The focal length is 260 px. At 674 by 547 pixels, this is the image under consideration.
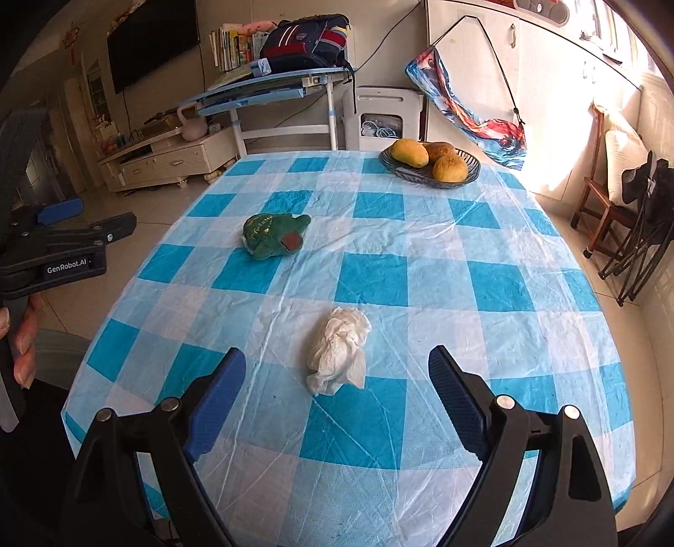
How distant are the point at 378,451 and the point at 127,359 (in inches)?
8.06

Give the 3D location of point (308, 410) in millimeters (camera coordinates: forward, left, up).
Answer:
(137, 17, -74)

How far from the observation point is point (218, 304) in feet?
0.640

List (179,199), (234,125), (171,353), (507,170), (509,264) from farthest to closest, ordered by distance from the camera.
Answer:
(179,199) > (234,125) > (507,170) > (509,264) > (171,353)

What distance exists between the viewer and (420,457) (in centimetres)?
11.1

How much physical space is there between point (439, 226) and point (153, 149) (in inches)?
76.94

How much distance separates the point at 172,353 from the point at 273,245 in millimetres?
121

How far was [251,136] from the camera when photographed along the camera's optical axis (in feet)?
4.123

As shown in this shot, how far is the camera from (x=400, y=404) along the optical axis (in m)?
0.134

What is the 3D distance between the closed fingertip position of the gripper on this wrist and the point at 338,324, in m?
0.033

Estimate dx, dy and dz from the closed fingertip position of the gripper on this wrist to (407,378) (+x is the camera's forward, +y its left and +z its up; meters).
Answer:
(0.016, -0.041, -0.022)

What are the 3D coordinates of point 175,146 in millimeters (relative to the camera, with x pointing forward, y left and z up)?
(1225, 1018, 858)

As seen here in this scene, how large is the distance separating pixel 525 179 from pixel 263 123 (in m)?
1.520

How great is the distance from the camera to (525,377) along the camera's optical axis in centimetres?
13.0

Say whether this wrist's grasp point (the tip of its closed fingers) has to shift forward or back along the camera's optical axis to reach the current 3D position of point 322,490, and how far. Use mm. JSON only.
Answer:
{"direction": "back", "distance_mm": 27}

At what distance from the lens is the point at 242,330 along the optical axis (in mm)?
177

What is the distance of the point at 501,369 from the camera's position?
139 mm

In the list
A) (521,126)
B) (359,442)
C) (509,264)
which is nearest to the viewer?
(359,442)

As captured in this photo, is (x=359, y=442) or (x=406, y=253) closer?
(x=359, y=442)

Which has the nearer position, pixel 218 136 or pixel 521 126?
pixel 521 126

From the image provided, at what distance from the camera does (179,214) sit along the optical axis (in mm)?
1191

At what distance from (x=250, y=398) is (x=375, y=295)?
0.115m

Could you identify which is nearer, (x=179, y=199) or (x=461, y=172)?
(x=461, y=172)

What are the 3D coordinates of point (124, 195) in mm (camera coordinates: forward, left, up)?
(1640, 1916, 781)

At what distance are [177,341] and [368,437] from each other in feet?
0.510

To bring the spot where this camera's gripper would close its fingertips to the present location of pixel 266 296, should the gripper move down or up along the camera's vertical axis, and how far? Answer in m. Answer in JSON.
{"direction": "up", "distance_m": 0.026}

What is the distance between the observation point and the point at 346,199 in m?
0.291
